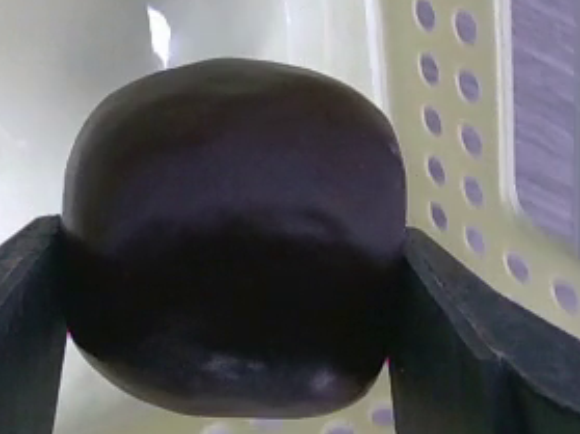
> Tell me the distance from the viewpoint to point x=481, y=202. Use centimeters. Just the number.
21.0
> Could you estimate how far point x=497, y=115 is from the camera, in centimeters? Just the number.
19.2
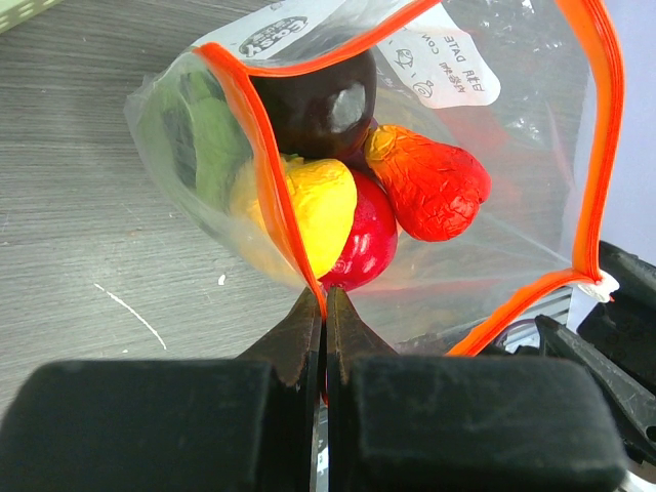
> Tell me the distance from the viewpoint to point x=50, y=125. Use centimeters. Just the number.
25.9
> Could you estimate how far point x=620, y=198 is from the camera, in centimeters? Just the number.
64.1
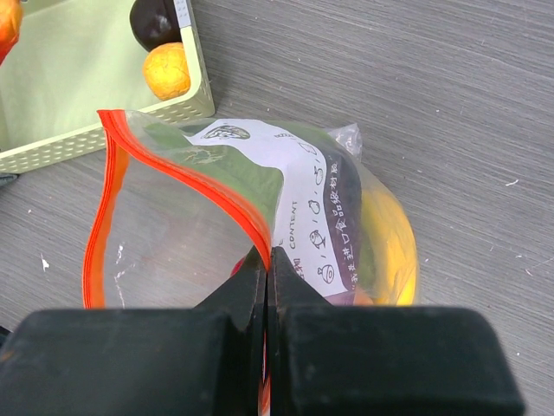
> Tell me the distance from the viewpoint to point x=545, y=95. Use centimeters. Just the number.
32.9
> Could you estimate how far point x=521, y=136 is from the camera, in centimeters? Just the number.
33.2
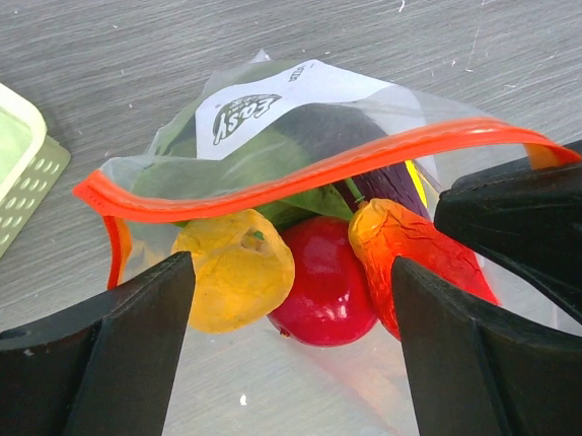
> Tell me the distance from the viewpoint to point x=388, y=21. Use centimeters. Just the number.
36.3
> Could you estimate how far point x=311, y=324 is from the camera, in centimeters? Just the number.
20.4
